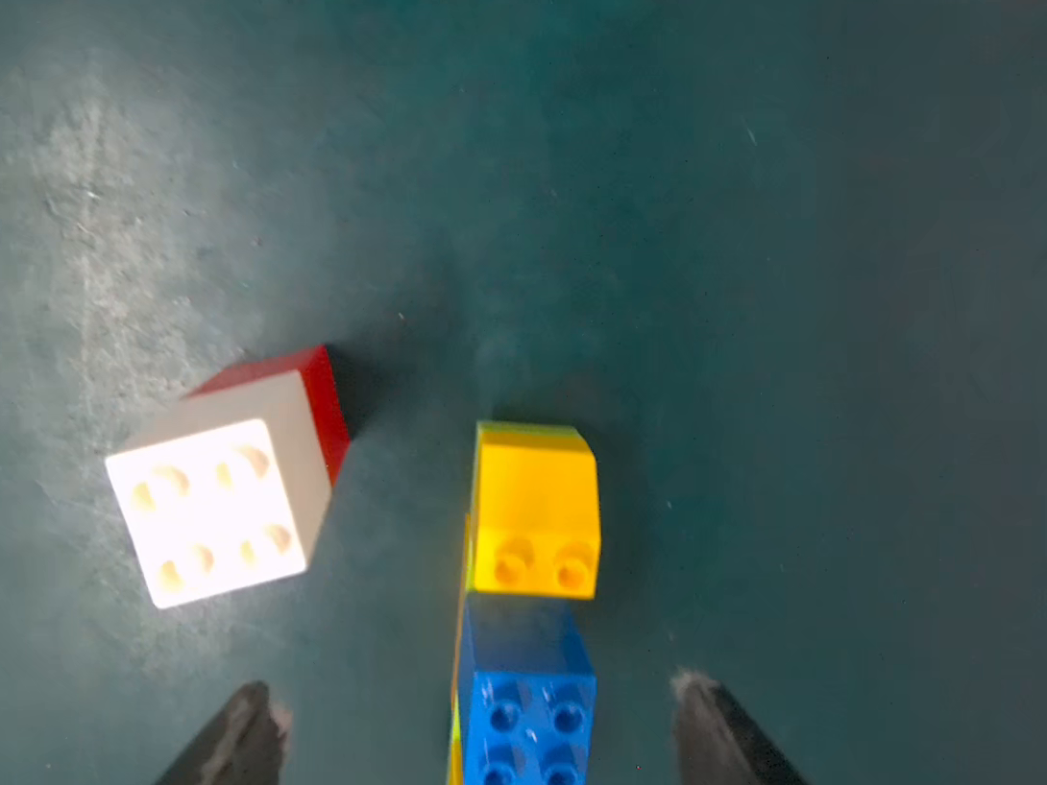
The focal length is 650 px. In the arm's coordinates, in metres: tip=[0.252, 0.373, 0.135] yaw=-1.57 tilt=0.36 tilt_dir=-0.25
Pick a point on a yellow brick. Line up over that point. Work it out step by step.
Yellow brick: at (534, 463)
Spot straight below the gripper: (435, 477)
Offset right in the picture ≈ 0.024 m
Offset up in the picture ≈ 0.015 m
Picture right, in the arm's axes = (cos(yaw), sin(yaw)) = (cos(-1.57), sin(-1.57)) = (0.001, -1.000)
Picture up, in the arm's axes = (-sin(yaw), cos(yaw)) = (1.000, 0.001)
Move = offset right × picture right + offset up × picture up = 0.024 × (0.001, -1.000) + 0.015 × (1.000, 0.001) = (0.015, -0.024) m
Goal = tip + move = (0.252, 0.373) + (0.015, -0.024) = (0.267, 0.349) m
Length of the move = √(0.015² + (-0.024)²) = 0.028 m
Lined up before the move (within 0.02 m)? 0.028 ≥ 0.02, so no
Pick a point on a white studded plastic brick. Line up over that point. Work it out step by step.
White studded plastic brick: at (220, 482)
Spot straight below the gripper: (435, 477)
Offset right in the picture ≈ -0.048 m
Offset up in the picture ≈ 0.024 m
Picture right, in the arm's axes = (cos(yaw), sin(yaw)) = (cos(-1.57), sin(-1.57)) = (0.001, -1.000)
Picture up, in the arm's axes = (-sin(yaw), cos(yaw)) = (1.000, 0.001)
Move = offset right × picture right + offset up × picture up = -0.048 × (0.001, -1.000) + 0.024 × (1.000, 0.001) = (0.024, 0.048) m
Goal = tip + move = (0.252, 0.373) + (0.024, 0.048) = (0.276, 0.421) m
Length of the move = √(0.024² + 0.048²) = 0.054 m
Lined up before the move (within 0.02 m)? 0.054 ≥ 0.02, so no
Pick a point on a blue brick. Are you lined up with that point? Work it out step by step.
Blue brick: at (527, 674)
Spot straight below the gripper: (435, 477)
Offset right in the picture ≈ 0.020 m
Offset up in the picture ≈ -0.031 m
Picture right, in the arm's axes = (cos(yaw), sin(yaw)) = (cos(-1.57), sin(-1.57)) = (0.001, -1.000)
Picture up, in the arm's axes = (-sin(yaw), cos(yaw)) = (1.000, 0.001)
Move = offset right × picture right + offset up × picture up = 0.020 × (0.001, -1.000) + (-0.031) × (1.000, 0.001) = (-0.031, -0.020) m
Goal = tip + move = (0.252, 0.373) + (-0.031, -0.020) = (0.221, 0.353) m
Length of the move = √((-0.031)² + (-0.020)²) = 0.037 m
Lined up (within 0.02 m)? 0.037 ≥ 0.02, so no
